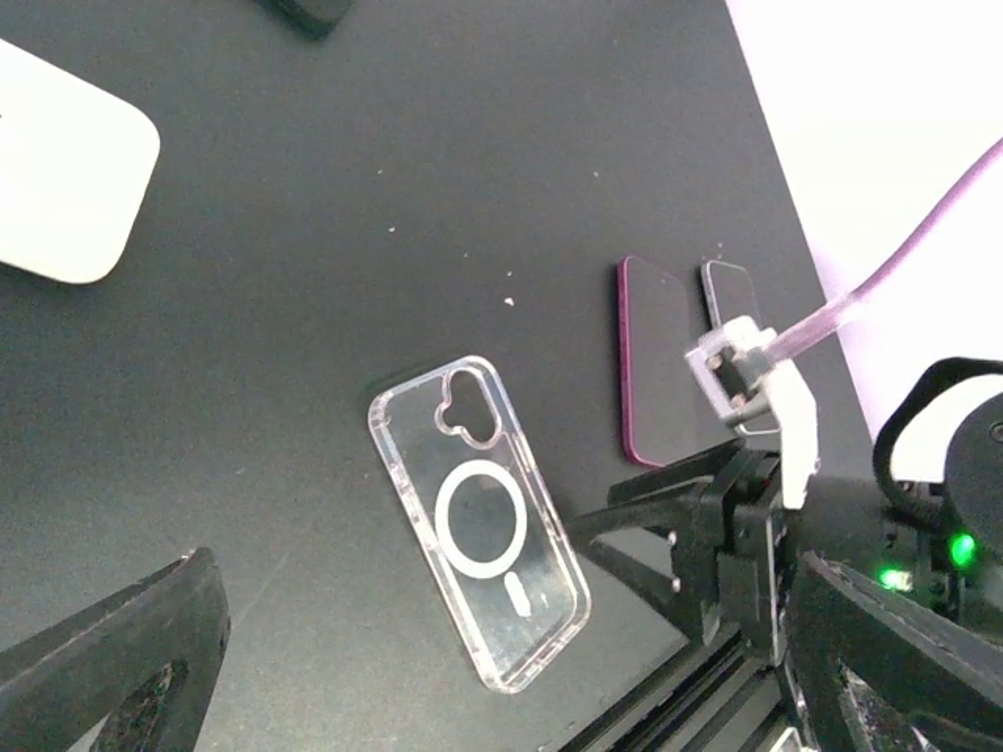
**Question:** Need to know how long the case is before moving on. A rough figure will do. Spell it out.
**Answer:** six inches

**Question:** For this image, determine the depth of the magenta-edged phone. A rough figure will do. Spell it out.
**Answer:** seventeen inches

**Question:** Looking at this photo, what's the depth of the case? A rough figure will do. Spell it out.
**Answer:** twelve inches

